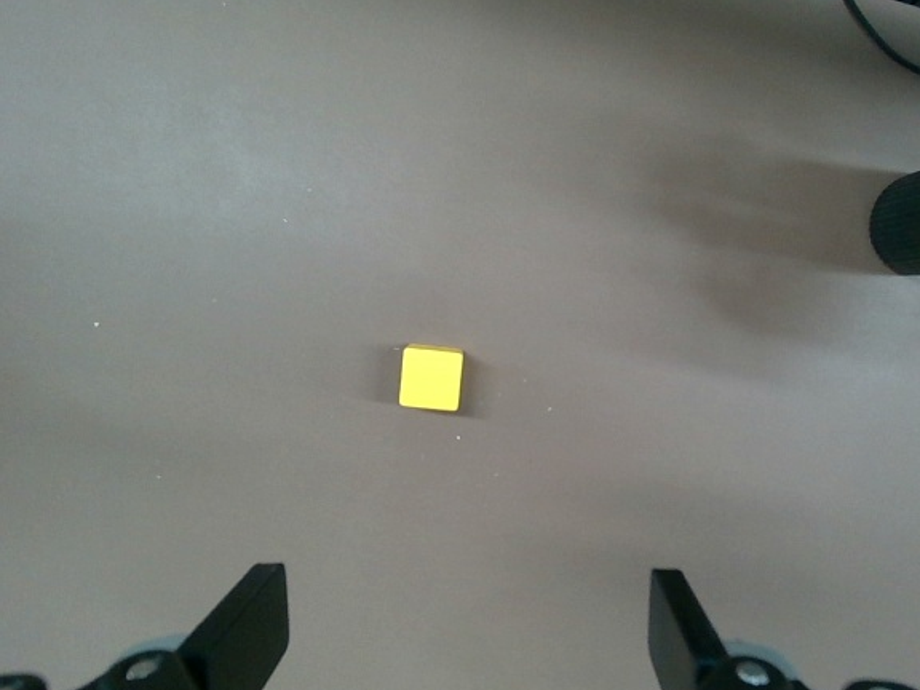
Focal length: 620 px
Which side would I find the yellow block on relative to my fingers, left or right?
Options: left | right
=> left
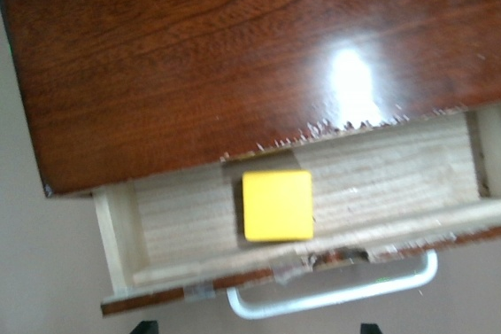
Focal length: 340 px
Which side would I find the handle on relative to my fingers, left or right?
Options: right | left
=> left
